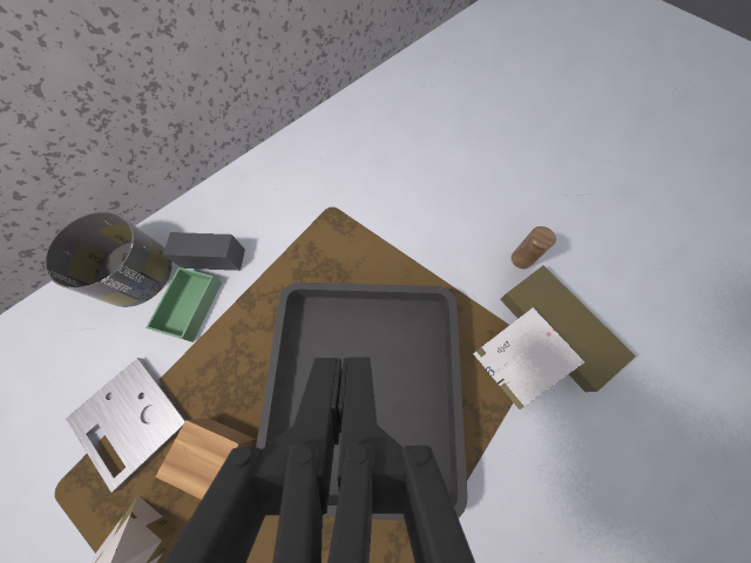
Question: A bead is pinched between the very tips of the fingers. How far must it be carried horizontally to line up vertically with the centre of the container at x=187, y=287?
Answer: 0.221 metres.

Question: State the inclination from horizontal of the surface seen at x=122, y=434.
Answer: 0°.

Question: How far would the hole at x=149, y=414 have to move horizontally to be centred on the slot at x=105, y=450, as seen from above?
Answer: 0.046 metres.

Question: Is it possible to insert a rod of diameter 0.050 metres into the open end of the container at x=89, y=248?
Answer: Yes.

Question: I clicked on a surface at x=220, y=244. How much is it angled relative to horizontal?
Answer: 0°.

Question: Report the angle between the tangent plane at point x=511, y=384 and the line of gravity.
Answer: 73°.

